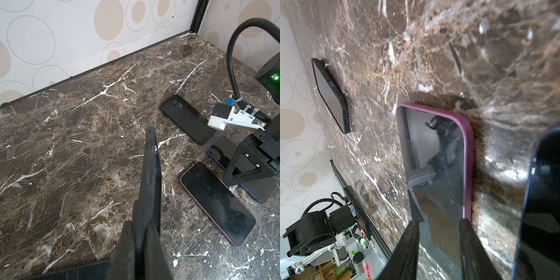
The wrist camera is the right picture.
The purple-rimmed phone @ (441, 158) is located 4.0 cm from the end effector's fingertips.
